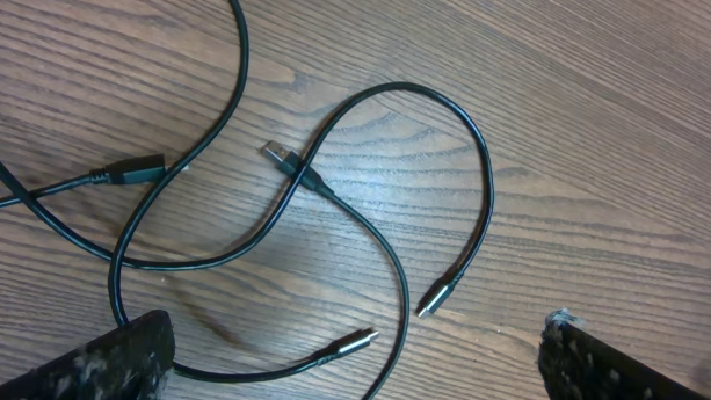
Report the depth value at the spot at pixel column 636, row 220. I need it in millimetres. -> about 315 millimetres
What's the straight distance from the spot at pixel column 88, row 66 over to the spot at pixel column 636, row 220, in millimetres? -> about 413 millimetres
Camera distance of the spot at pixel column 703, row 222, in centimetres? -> about 33.7 centimetres
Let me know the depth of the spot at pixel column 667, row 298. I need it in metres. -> about 0.325 metres
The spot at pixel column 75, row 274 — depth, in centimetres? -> about 20.8 centimetres
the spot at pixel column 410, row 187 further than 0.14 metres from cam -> yes
